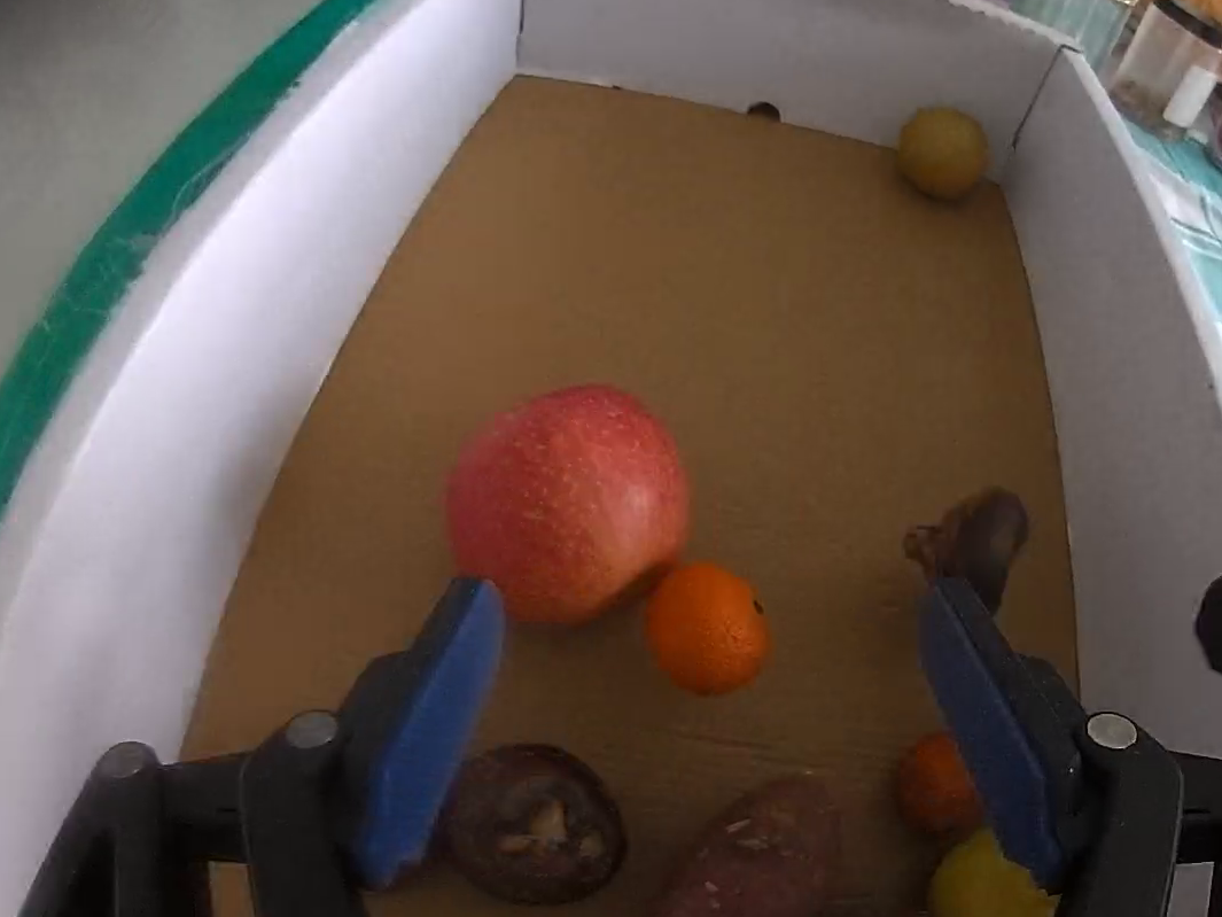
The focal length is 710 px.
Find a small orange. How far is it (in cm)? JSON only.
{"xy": [708, 628], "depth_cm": 16.3}
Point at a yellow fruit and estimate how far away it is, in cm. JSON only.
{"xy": [990, 903], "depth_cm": 13.9}
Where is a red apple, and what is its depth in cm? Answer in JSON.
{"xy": [568, 504], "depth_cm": 15.9}
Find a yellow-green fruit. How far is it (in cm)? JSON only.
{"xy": [943, 154], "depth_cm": 32.3}
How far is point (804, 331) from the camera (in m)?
0.28
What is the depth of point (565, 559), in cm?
15.8
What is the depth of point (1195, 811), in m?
0.06
